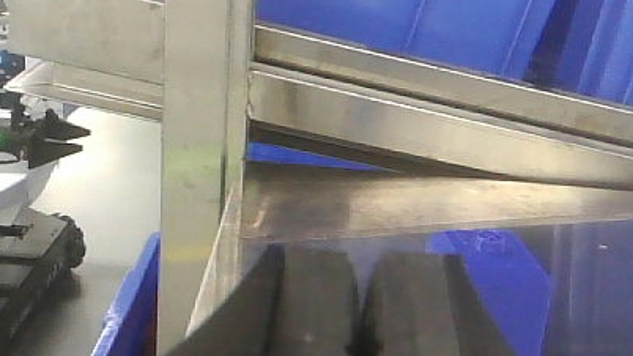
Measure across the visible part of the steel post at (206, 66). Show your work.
Physical size ≈ 6.1 cm
Endpoints: (164, 65), (247, 68)
Apparent size = √((247 - 164)² + (68 - 65)²) = 83 px
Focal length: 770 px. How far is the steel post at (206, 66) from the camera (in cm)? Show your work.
Distance from the camera = focal length × physical size / apparent size = 770 × 6.1 / 83 = 56.6 cm
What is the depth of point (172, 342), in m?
0.668
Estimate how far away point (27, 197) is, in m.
1.433
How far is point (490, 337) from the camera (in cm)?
9.2
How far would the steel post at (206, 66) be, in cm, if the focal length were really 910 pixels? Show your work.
Distance from the camera = focal length × physical size / apparent size = 910 × 6.1 / 83 = 66.9 cm
